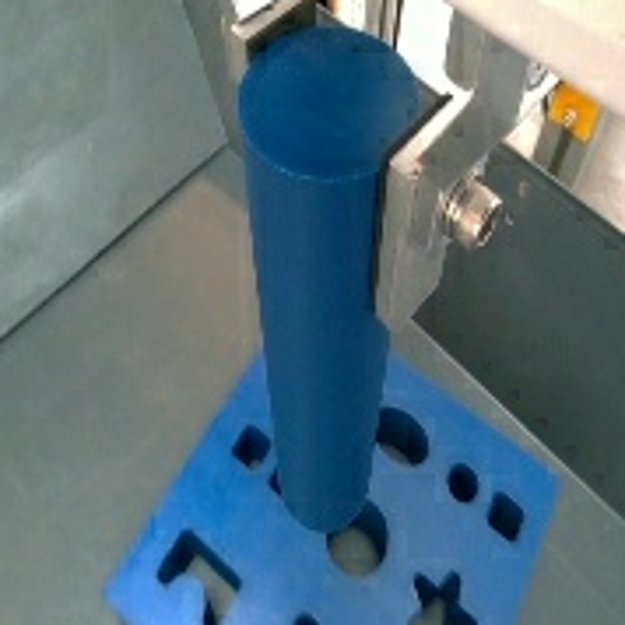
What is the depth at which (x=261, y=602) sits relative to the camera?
350 millimetres

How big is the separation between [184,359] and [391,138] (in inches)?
15.61

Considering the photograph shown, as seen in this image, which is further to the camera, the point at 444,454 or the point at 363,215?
the point at 444,454

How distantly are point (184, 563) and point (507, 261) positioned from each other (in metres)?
0.298

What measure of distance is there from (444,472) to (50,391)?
33.1 centimetres

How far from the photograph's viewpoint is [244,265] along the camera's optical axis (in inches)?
20.86

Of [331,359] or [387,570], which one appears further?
[387,570]

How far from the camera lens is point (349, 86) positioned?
12.1cm

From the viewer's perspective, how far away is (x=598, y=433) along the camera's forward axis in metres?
0.419

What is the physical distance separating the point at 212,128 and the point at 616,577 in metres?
0.485

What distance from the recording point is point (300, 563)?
1.184ft

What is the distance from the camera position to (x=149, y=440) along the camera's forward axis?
1.479 feet

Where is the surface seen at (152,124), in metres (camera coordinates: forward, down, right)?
(0.556, -0.142, -0.161)

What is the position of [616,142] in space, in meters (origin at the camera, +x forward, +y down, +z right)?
(0.460, -0.107, 0.255)

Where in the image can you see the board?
(208,563)

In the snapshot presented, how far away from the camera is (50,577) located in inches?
15.79

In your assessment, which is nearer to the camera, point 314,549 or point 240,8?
point 240,8

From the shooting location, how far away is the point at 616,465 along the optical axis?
41.7 centimetres
